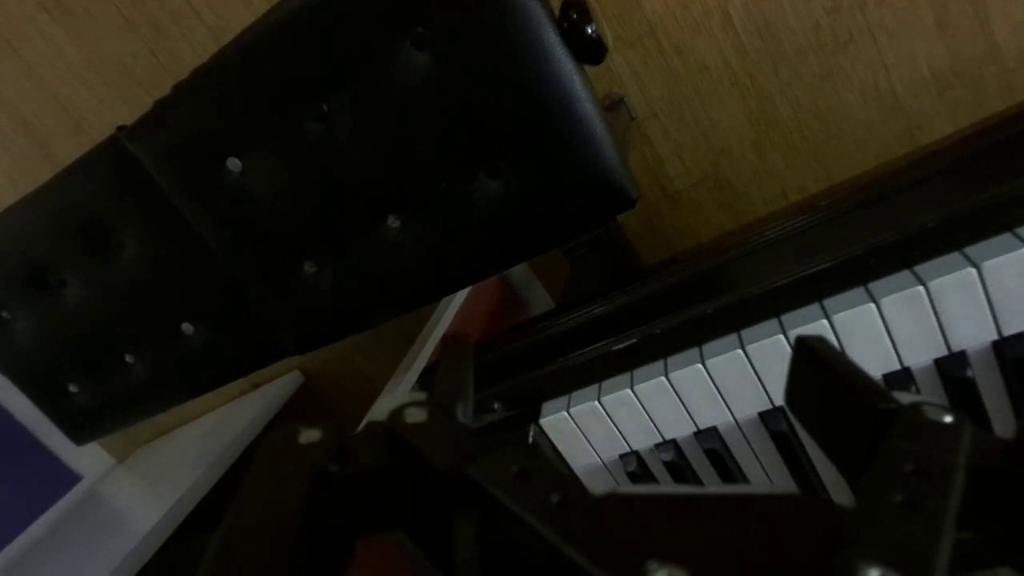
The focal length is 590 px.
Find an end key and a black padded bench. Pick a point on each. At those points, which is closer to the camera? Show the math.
End key: at (566, 436), depth: about 39.3 cm
Black padded bench: at (335, 159), depth: about 63.5 cm
Depths: 39.3 < 63.5
Closer to the camera: end key
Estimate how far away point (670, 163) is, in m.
1.03
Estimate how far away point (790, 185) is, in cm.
101.0
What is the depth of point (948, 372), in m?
0.32
